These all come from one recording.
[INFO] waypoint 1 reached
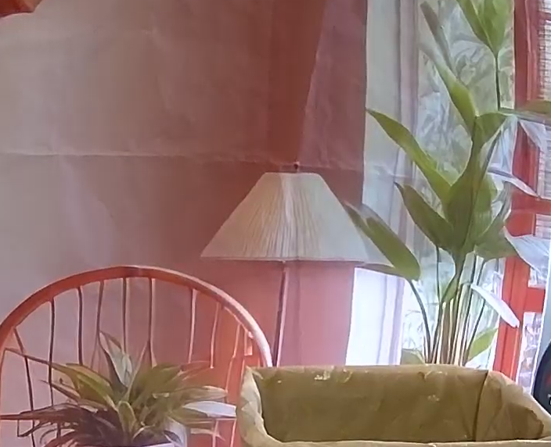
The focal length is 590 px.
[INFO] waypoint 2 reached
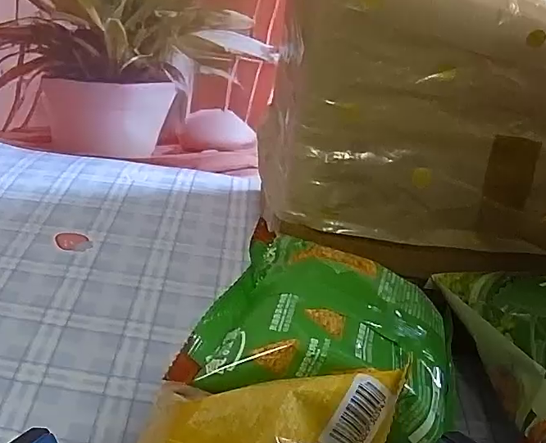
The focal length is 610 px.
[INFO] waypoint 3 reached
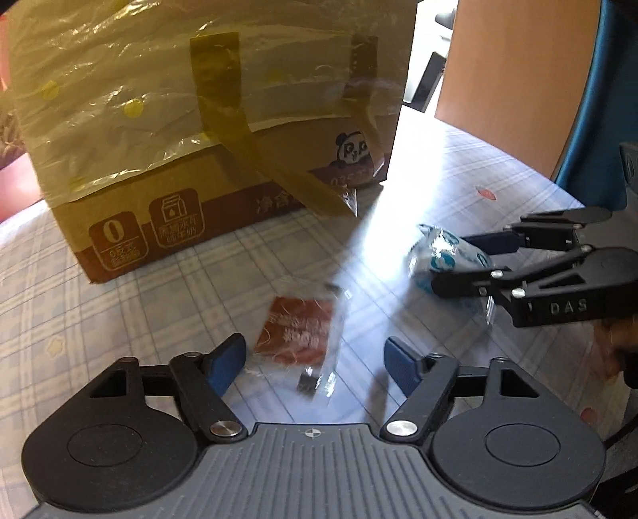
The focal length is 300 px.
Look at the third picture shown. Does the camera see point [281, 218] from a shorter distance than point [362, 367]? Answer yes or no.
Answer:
No
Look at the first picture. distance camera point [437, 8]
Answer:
33.2 inches
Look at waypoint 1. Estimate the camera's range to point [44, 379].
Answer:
27.8 inches
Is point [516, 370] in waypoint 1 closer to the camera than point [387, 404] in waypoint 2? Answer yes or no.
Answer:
No
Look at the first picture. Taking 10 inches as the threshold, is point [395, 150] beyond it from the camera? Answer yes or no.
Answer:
Yes
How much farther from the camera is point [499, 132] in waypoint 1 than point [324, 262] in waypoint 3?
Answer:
26.7 inches
